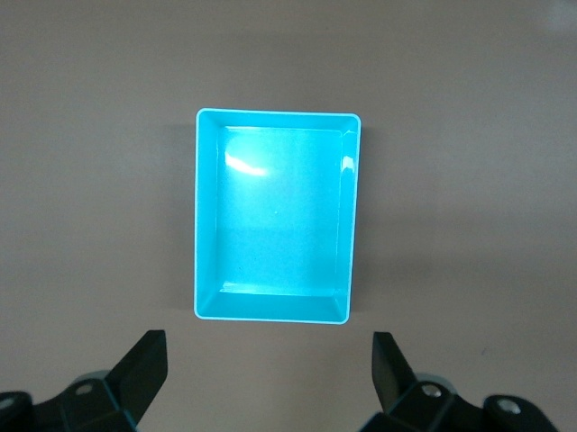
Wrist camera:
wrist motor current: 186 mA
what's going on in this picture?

a robot's gripper camera looks down at a blue rectangular tray with nothing in it, sitting on a plain surface.

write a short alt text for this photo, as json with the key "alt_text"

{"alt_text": "an empty bright blue tray on a plain grey-brown surface, with black gripper fingers at the bottom edge"}

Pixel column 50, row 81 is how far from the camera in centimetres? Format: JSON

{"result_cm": 59.8}

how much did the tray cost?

can't tell from a photo

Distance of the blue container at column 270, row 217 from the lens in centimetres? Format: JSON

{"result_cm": 62.5}

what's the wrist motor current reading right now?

the wrist motor current reads 186 mA.

